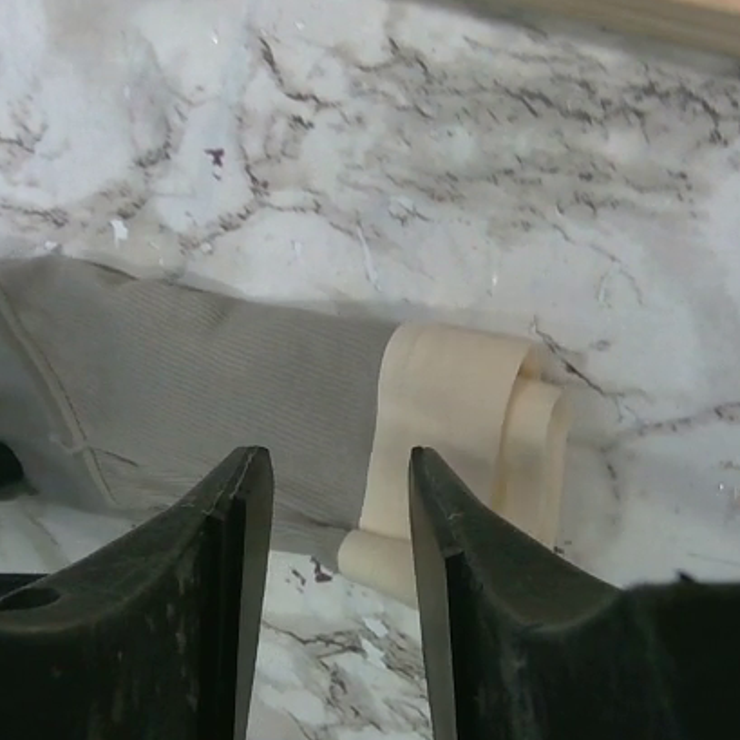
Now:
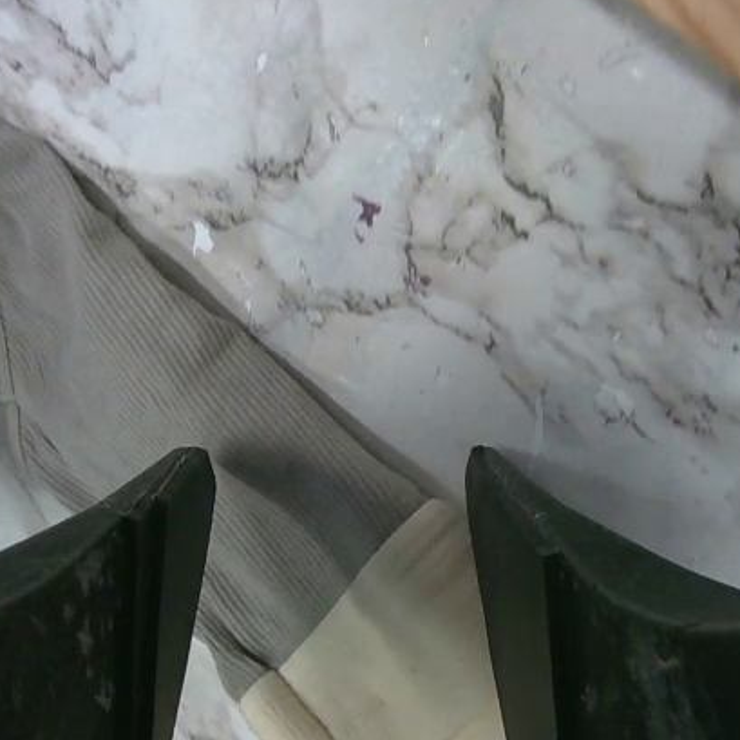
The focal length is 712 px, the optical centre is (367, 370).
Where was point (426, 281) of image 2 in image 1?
[265, 184]
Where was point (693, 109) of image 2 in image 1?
[368, 7]
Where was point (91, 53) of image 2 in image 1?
[18, 137]
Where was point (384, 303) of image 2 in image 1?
[245, 213]
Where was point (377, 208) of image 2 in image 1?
[221, 152]
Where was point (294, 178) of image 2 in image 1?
[166, 157]
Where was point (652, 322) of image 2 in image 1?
[399, 142]
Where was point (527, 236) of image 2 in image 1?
[312, 124]
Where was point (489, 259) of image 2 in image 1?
[296, 151]
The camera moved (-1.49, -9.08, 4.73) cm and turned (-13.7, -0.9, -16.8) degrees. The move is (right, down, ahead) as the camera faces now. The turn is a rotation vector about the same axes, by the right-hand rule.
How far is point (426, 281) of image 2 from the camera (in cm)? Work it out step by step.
Same point in image 1: (265, 184)
Lens distortion: small
With the camera's turn undone = (265, 184) rotated by (13.7, 0.9, 16.8) degrees = (357, -34)
Disparity in y = -34 − 281 = -315 px
Pixels from centre = -34 − 370 = -404 px
Depth = (focal length × move down − pixels from centre × move ahead) ÷ disparity = (712 × (-9.08) − (-404) × 4.73) ÷ (-315) = (-6464.96 − (-1910.92)) ÷ (-315) = -4554.04 ÷ (-315) = 14.5 cm
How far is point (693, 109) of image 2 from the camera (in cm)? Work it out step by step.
Same point in image 1: (368, 7)
Lens distortion: small
With the camera's turn undone = (368, 7) rotated by (13.7, 0.9, 16.8) degrees = (531, -219)
Disparity in y = -219 − 109 = -328 px
Pixels from centre = -219 − 370 = -589 px
Depth = (focal length × move down − pixels from centre × move ahead) ÷ disparity = (712 × (-9.08) − (-589) × 4.73) ÷ (-328) = (-6464.96 − (-2785.97)) ÷ (-328) = -3678.99 ÷ (-328) = 11.2 cm
